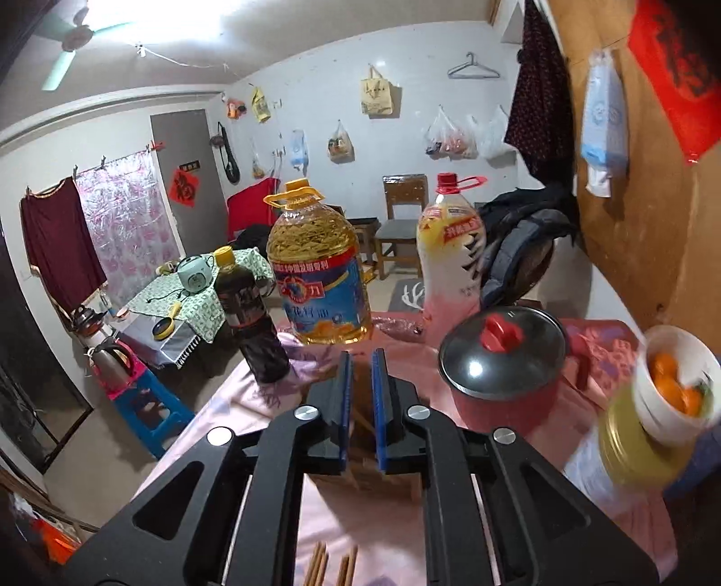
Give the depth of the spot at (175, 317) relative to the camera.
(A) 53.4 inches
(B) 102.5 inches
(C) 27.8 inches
A
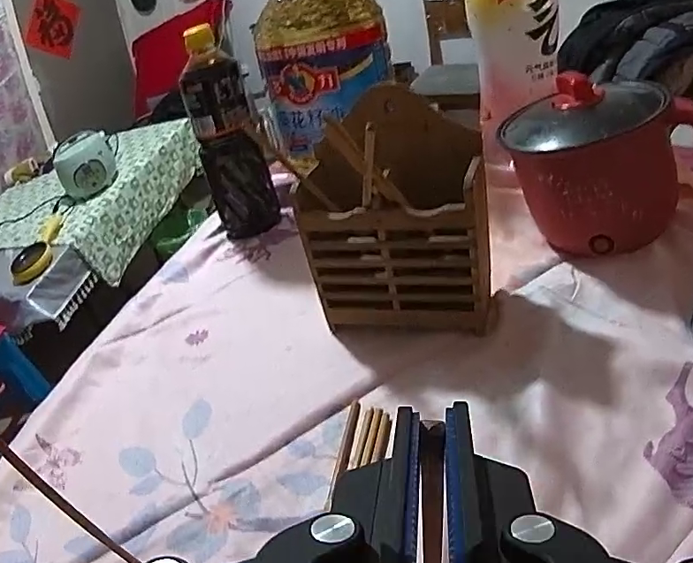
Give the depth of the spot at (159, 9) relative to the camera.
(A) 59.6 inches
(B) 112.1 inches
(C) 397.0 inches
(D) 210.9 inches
B
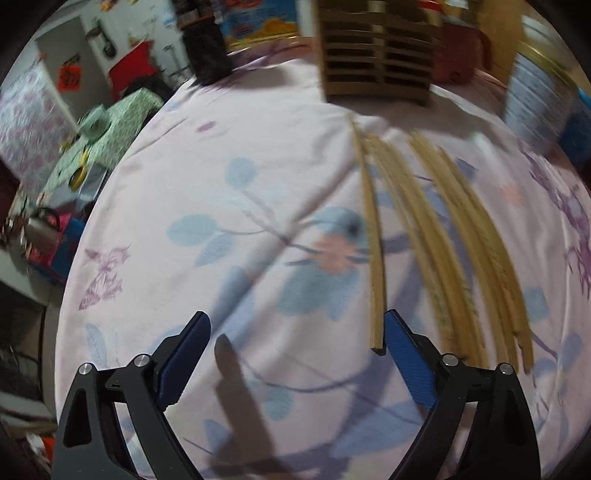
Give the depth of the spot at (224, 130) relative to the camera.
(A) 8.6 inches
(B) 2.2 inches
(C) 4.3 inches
A
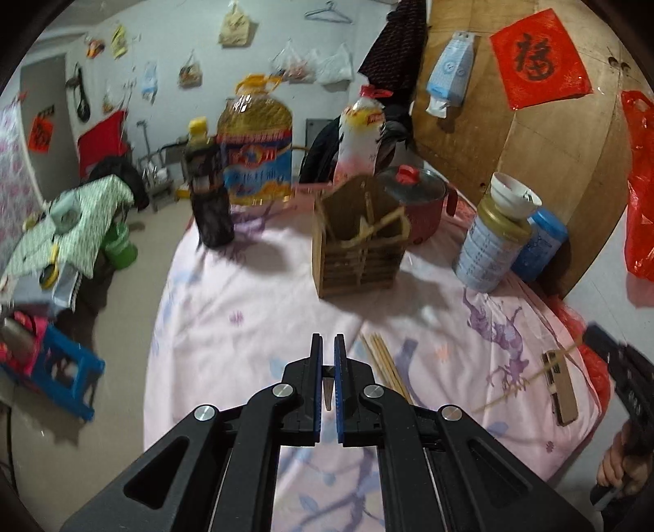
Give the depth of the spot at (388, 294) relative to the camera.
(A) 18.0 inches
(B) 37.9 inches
A
